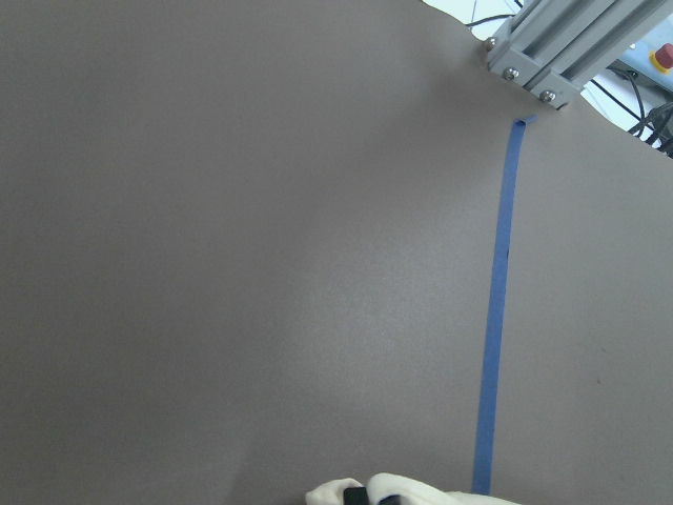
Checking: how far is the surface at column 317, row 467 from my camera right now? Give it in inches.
The depth is 7.9 inches.
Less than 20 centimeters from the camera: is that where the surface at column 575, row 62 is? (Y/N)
N
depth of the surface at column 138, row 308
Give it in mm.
Close to 196 millimeters.
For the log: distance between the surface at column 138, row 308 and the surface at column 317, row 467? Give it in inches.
Around 3.8 inches, point to point.
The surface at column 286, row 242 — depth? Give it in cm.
It's 23.3 centimeters away.
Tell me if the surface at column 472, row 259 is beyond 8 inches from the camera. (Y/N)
Y
